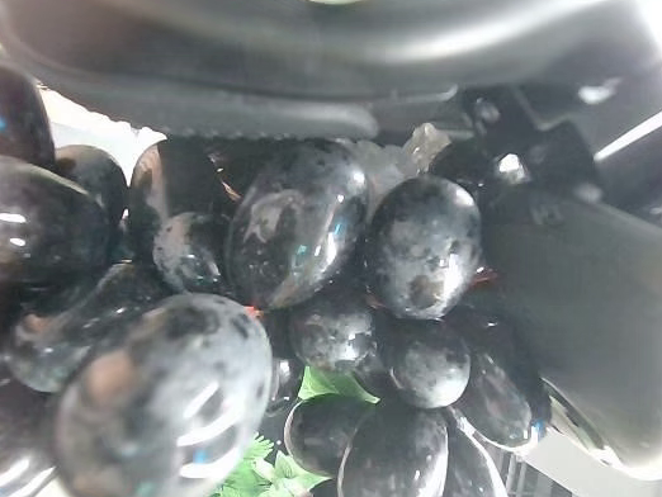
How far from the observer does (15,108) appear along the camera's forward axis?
0.247 feet

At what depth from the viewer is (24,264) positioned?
64mm

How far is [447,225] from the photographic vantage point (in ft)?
0.239

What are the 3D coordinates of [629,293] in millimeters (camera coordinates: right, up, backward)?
(50, -8, -65)

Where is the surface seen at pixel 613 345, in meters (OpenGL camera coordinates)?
(0.050, -0.017, -0.068)

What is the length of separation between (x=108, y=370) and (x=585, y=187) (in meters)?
0.084

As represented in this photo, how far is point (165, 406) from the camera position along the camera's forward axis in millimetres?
58

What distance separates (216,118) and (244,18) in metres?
0.016

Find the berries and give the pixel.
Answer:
[292,241]

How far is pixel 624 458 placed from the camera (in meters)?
0.075

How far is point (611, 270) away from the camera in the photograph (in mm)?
66

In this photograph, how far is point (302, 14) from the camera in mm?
51

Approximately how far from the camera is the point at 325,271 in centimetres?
7.0

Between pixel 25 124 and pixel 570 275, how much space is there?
0.352 ft
